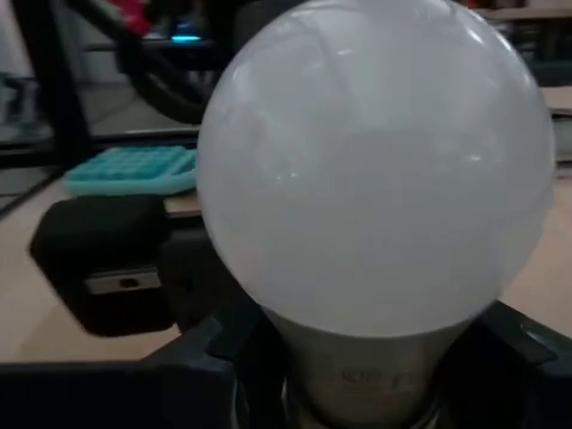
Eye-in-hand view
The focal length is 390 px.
Operator: How far are point (354, 325) and point (395, 408) from each other, in millimetres?
Robot: 34 mm.
Operator: From where this photo was taken, how far away is point (485, 222), in millimetres?
Robot: 56 mm.
Operator: How far off is the globe at (375, 167) from whoever took this picture, in millimetres?
Robot: 55 mm.
Operator: From where the camera sits, does point (358, 336) lie nearer than point (395, 408)?
Robot: Yep.
Operator: Report the depth value at point (28, 281). Answer in millimetres.
Robot: 273 mm.
Operator: Compute the depth of point (446, 272) in camera coordinates. Answer in millimetres.
Robot: 57 mm.
Operator: Please give distance of the globe at (375, 167) from point (358, 336). Answer in millimetres.
Robot: 26 mm.
